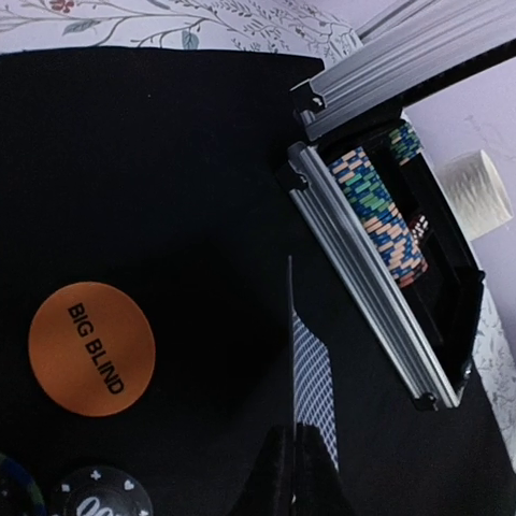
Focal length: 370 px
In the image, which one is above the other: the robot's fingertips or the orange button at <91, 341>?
the orange button at <91, 341>
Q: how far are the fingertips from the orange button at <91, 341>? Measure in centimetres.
7.7
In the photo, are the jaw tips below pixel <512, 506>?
no
